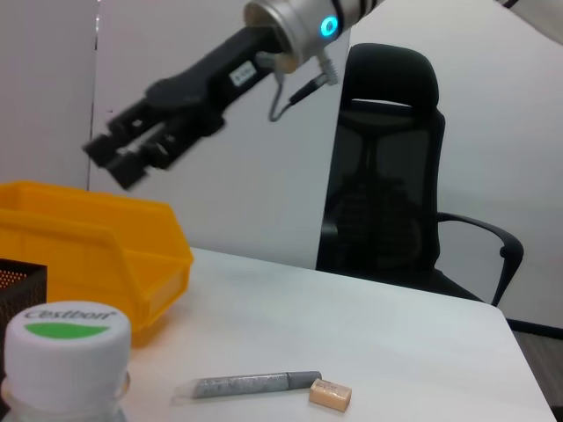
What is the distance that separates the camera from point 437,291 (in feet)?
5.464

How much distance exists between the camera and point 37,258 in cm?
48.5

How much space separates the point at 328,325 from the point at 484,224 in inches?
48.72

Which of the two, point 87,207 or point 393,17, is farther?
point 393,17

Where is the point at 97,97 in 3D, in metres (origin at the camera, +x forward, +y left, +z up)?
(0.859, 0.283, 0.185)

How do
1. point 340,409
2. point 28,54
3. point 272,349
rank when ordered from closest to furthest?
1. point 340,409
2. point 272,349
3. point 28,54

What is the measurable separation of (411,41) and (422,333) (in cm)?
186.6

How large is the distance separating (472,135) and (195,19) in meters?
1.757

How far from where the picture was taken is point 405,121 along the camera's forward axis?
1.837m

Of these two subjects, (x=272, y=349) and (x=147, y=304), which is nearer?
(x=147, y=304)

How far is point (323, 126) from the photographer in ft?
2.711

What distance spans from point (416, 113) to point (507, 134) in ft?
2.163

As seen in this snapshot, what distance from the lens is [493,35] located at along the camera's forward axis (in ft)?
7.250

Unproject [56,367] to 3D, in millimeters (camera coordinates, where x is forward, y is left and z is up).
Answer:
(131, 53, -38)

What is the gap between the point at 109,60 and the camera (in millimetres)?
846

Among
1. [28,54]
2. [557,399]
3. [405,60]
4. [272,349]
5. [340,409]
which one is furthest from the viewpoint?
[557,399]

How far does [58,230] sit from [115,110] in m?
0.430

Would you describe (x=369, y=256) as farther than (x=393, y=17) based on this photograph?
No

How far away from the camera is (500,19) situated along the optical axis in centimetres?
219.7

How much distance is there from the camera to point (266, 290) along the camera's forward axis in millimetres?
707

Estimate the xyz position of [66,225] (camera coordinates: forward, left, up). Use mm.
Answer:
(470, 182, -11)

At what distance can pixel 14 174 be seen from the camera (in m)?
0.691

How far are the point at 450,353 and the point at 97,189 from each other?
60.0cm
